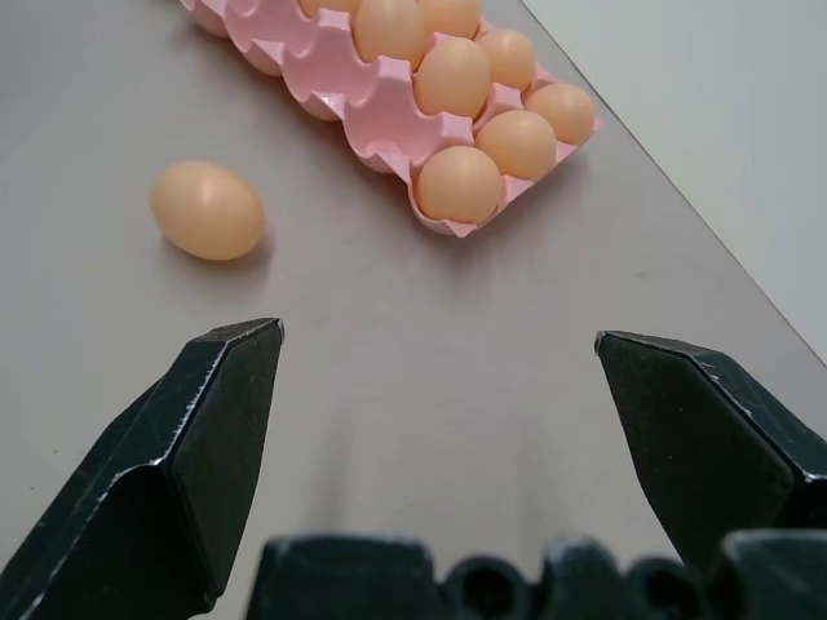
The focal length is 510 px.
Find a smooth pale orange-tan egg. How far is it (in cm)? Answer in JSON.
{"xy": [460, 181], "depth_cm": 23.1}
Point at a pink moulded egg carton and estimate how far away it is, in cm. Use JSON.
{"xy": [368, 96], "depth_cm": 25.6}
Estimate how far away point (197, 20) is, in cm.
28.4
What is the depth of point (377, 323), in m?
0.222
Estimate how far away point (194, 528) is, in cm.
6.0
